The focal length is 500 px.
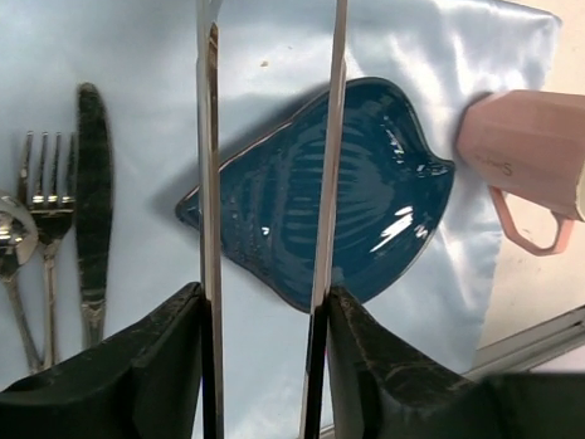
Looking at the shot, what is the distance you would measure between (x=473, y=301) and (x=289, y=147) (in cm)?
29.3

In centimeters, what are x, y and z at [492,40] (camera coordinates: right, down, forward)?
(15.3, -13.7, 38.4)

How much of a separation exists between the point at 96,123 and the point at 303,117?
0.11m

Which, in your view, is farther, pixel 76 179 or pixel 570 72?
pixel 570 72

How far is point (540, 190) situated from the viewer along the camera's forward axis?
34.9cm

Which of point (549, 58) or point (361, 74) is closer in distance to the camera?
point (361, 74)

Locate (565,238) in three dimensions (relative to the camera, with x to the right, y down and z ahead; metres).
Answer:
(0.201, 0.014, 0.365)

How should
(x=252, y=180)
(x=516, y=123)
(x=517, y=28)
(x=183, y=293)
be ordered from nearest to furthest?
(x=183, y=293) → (x=252, y=180) → (x=516, y=123) → (x=517, y=28)

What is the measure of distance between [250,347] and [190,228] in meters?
0.11

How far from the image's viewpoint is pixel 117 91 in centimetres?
24.7

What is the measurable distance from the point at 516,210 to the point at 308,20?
322mm

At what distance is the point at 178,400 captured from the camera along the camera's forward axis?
117 millimetres

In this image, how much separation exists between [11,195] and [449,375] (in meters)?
0.22

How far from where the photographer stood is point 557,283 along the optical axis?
2.019 feet

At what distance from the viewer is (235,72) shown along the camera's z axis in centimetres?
27.9

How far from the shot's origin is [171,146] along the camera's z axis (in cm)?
27.4

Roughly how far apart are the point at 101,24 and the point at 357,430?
0.707 feet

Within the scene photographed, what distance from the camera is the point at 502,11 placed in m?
0.38

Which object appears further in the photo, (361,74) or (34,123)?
(361,74)

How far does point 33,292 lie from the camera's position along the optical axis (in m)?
0.26

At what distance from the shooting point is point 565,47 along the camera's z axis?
1.483ft

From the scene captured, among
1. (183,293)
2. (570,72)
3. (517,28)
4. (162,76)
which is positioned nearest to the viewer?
(183,293)

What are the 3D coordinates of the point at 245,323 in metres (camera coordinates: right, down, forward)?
(-0.033, 0.074, 0.348)
